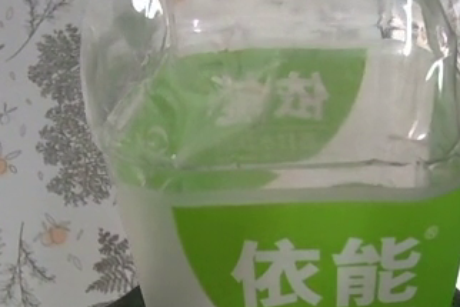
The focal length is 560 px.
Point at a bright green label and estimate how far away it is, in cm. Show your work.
Pixel: (339, 289)
Edge pixels: (214, 306), (455, 284)
Size in the image = sqrt((455 - 214)^2 + (306 - 284)^2) = 242 px
Actual size ≈ 3.7 cm
Distance from the camera = focal length * actual size / size in the image = 560 * 3.7 / 242 = 8.6 cm
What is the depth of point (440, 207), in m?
0.08
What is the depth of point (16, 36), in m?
0.37
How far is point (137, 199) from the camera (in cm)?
7.8
